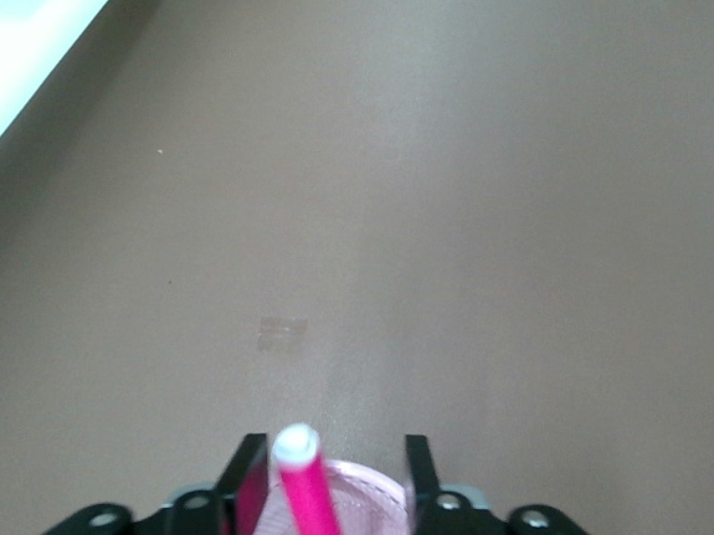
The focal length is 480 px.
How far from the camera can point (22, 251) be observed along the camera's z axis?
343 millimetres

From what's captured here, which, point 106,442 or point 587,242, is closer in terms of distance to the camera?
point 106,442

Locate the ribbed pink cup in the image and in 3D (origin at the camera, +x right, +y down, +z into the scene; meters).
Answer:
(369, 515), at (0.005, 0.102, 0.194)

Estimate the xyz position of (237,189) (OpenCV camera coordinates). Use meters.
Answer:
(-0.088, -0.058, 0.359)

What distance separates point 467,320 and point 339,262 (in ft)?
0.30

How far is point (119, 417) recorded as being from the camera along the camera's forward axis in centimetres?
27.7

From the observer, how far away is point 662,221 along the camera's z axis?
0.32m

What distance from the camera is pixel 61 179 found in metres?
0.38

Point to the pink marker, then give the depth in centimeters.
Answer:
(312, 503), 15.9 centimeters

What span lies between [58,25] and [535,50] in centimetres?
43.5

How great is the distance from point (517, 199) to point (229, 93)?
0.26 metres

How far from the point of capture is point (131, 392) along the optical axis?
28.5 centimetres

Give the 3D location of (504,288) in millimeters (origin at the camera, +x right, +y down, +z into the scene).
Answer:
(94, 14, 305)

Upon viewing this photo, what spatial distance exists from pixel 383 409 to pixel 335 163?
188 mm

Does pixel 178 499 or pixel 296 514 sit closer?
pixel 178 499

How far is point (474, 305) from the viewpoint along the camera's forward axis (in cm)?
30.0

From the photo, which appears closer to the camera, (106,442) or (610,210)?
(106,442)

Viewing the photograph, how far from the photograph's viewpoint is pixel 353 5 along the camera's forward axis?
46.9 cm

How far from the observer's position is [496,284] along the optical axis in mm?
306
